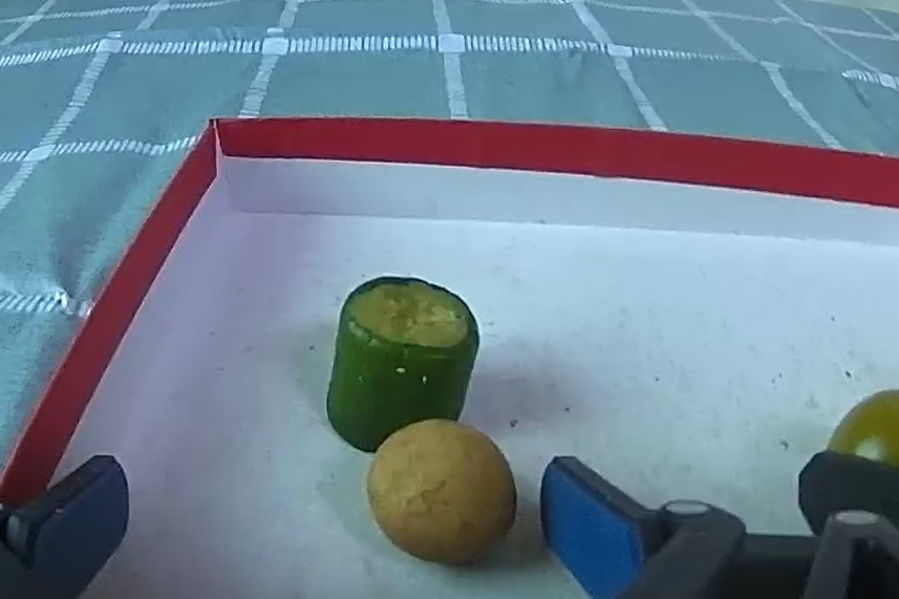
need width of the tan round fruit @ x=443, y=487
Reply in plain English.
About 2.7 cm.
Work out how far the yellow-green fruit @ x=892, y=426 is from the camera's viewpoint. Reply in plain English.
About 13.8 cm.
